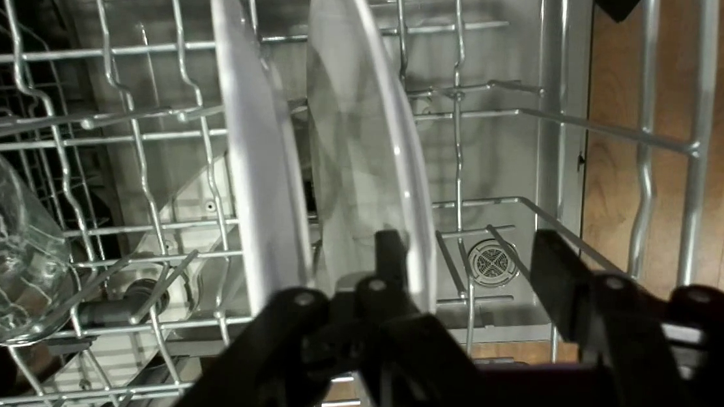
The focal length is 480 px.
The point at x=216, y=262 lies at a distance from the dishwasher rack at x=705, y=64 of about 0.31 m.
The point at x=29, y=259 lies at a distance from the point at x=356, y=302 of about 0.17 m.
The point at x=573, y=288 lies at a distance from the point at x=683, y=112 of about 0.89 m.
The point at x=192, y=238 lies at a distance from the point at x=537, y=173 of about 0.49 m.
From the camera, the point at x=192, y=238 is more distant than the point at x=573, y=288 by 0.21 m.
